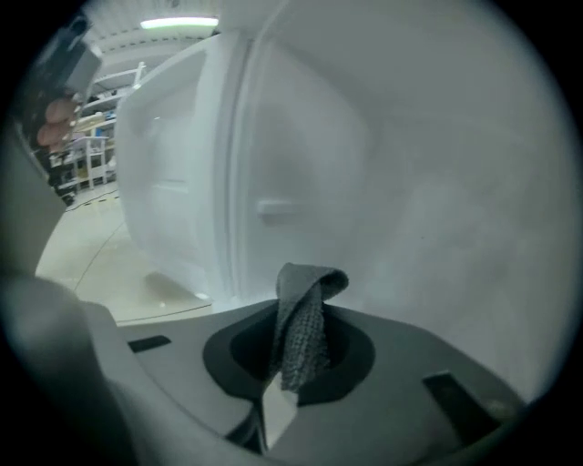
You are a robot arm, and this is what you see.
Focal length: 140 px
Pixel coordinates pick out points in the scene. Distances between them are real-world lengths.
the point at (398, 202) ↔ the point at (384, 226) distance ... 0.036 m.
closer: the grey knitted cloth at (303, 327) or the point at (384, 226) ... The grey knitted cloth at (303, 327).
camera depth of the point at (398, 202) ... 0.152 m.
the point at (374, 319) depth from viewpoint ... 0.062 m.
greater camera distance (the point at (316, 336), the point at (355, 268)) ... The point at (355, 268).
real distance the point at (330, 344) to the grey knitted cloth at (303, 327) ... 0.023 m.
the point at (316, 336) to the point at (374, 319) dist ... 0.037 m.
